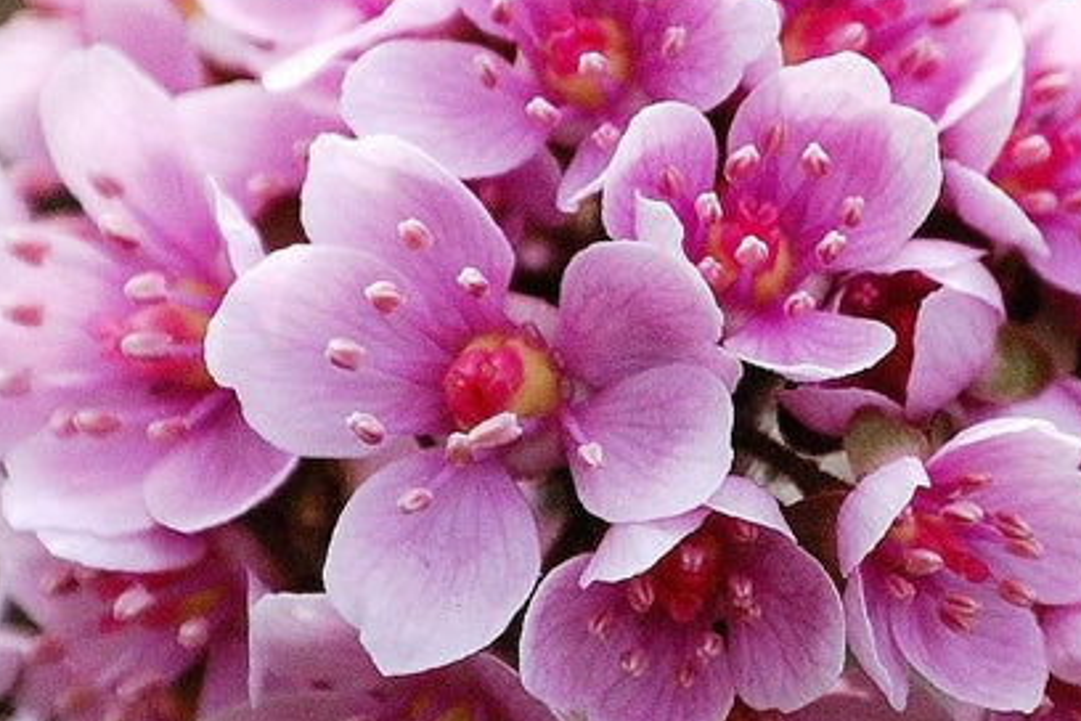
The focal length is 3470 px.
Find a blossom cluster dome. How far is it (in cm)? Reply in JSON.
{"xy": [674, 319], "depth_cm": 15.5}
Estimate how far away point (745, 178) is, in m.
0.16
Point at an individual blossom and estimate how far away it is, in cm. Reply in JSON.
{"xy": [467, 390], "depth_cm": 16.1}
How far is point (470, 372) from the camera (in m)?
0.16
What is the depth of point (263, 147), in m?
0.17
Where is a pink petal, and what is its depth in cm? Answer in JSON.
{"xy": [300, 359], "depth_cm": 15.8}
